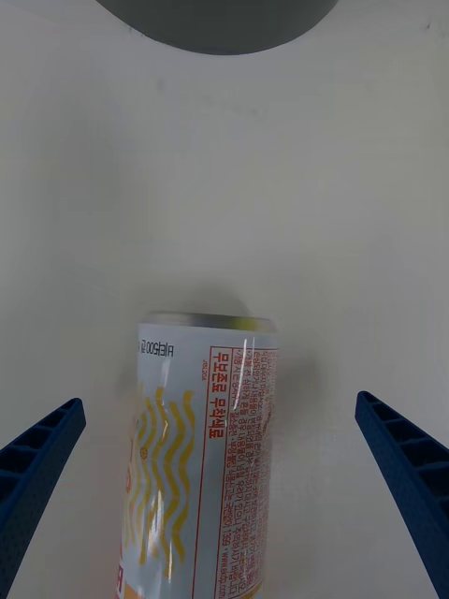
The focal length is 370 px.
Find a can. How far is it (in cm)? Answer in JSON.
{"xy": [200, 449], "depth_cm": 11.1}
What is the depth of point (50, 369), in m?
0.15
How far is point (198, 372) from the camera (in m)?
0.11
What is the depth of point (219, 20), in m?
0.15
